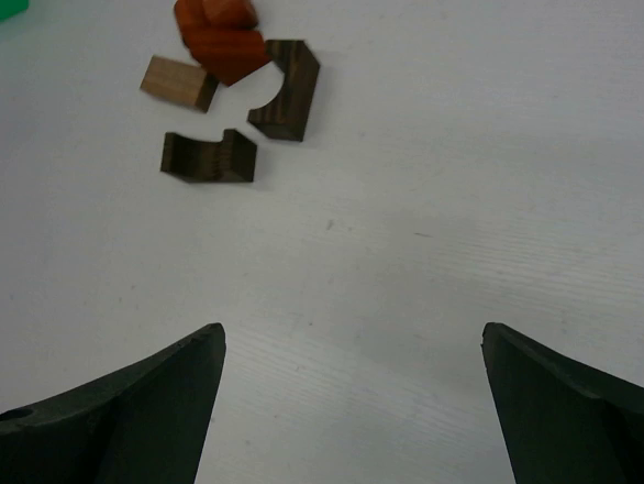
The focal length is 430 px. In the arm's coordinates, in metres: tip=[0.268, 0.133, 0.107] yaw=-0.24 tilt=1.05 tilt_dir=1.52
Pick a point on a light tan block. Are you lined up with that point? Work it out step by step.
Light tan block: pixel (178, 83)
Going straight down, the gripper lands at: (420, 327)
Error right in the image ~ -0.176 m
Error up in the image ~ 0.181 m
Image right, in the arm's axes = (cos(yaw), sin(yaw)) = (cos(-0.24), sin(-0.24)) = (0.971, -0.238)
Image up, in the arm's axes = (-sin(yaw), cos(yaw)) = (0.238, 0.971)
Move = error right * image right + error up * image up = -0.176 * (0.971, -0.238) + 0.181 * (0.238, 0.971) = (-0.128, 0.218) m
Goal = tip + move = (0.268, 0.133) + (-0.128, 0.218) = (0.140, 0.351) m
Length of the move = sqrt((-0.128)**2 + 0.218**2) = 0.253 m
Lined up (within 0.02 m)? 0.253 >= 0.02, so no
